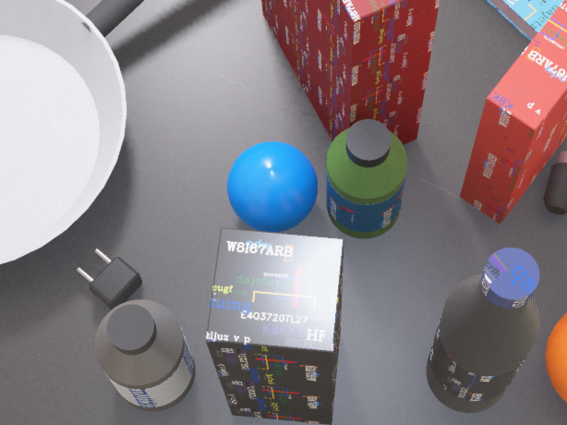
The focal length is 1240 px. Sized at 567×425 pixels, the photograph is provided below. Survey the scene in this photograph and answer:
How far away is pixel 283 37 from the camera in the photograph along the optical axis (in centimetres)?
96.4

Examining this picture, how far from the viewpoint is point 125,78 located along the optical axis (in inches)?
38.84

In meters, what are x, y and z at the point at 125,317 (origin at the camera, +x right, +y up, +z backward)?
(-0.100, -0.066, -0.792)

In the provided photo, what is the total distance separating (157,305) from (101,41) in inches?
9.17

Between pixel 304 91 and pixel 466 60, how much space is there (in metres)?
0.13

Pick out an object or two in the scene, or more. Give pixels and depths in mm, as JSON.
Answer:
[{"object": "charger", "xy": [113, 281], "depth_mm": 903}, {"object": "bottle", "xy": [145, 355], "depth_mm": 800}, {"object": "ball", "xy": [272, 187], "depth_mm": 881}]

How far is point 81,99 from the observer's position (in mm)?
977

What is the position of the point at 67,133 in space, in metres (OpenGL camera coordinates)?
(-0.167, 0.061, -0.967)

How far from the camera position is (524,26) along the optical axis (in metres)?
0.98

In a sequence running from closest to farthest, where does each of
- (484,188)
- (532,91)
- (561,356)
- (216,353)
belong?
1. (216,353)
2. (532,91)
3. (561,356)
4. (484,188)

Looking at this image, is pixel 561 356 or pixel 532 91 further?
pixel 561 356

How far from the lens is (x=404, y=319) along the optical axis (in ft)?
2.98

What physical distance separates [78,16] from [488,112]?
1.118ft

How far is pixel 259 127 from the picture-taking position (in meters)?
0.97

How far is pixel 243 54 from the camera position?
99.1 cm

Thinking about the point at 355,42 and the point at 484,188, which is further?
the point at 484,188

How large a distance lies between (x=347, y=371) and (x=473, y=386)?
118 millimetres

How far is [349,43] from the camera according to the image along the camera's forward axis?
2.526 ft
